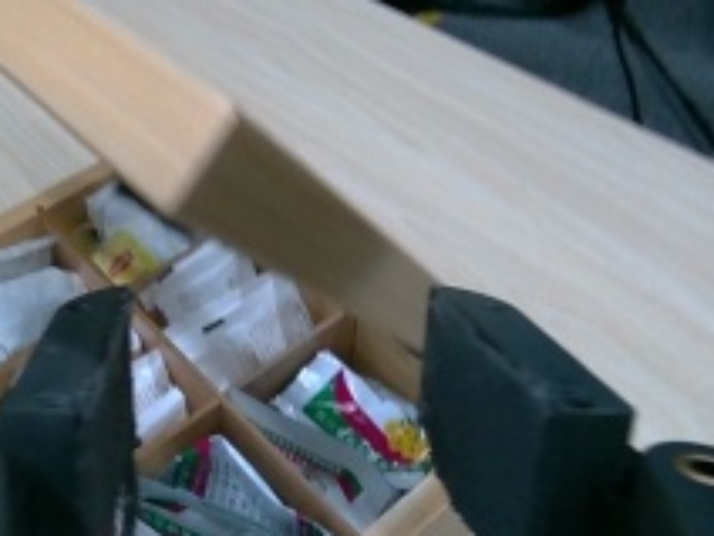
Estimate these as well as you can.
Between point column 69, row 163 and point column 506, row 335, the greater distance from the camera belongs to point column 69, row 163.
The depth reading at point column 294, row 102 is 20 inches.
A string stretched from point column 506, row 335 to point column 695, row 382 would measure 13 inches.
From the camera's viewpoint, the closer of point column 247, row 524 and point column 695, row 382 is point column 247, row 524.
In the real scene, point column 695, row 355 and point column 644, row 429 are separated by 2 inches, point to point.
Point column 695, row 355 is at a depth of 15 inches.
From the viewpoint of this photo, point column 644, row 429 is 14 inches away.
